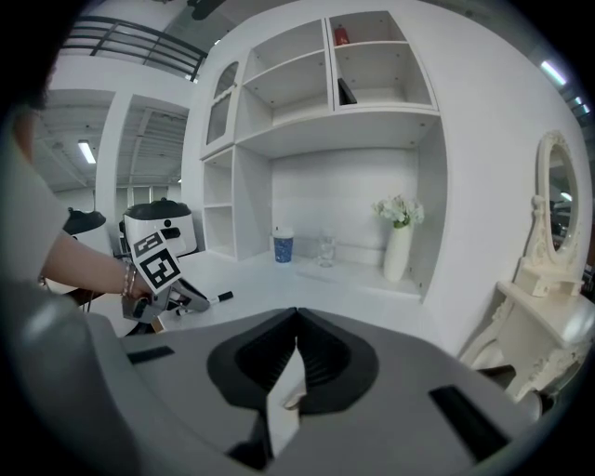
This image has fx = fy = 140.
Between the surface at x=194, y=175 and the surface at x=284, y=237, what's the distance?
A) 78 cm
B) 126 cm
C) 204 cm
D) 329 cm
B) 126 cm
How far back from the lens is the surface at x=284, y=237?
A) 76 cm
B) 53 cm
B) 53 cm
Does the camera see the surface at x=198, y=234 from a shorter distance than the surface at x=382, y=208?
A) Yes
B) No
B) No
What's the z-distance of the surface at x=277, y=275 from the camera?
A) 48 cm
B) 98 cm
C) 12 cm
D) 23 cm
A) 48 cm
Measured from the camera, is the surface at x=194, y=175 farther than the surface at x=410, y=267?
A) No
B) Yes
B) Yes
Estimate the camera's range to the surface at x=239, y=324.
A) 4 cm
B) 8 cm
B) 8 cm
